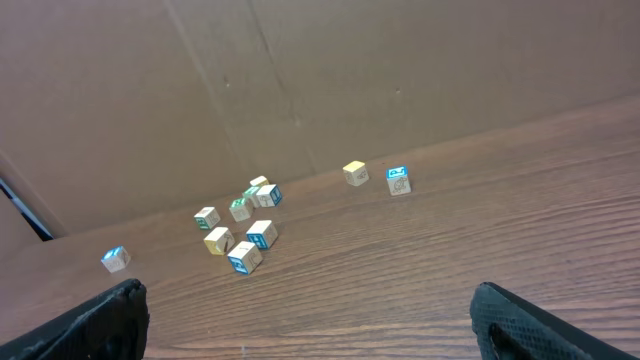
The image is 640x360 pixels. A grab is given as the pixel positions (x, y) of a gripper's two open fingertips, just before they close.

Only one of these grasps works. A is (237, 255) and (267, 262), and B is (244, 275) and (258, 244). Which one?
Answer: A

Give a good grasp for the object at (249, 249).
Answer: [[235, 275], [265, 253]]

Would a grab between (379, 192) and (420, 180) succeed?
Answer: Yes

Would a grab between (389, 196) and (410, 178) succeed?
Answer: Yes

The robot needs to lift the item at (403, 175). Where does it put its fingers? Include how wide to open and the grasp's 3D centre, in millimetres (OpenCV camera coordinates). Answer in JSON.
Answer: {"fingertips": [[383, 189], [417, 183]], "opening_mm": 51, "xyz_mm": [125, 12, 488]}

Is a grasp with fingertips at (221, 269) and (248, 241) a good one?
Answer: No

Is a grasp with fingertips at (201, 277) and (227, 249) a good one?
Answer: No

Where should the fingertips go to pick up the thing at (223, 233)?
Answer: [[212, 258], [236, 233]]

